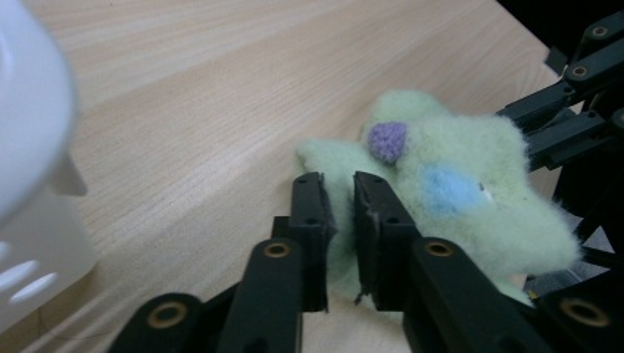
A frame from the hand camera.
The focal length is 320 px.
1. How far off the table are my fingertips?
Around 2.6cm
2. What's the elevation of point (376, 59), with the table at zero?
Around 0.0cm
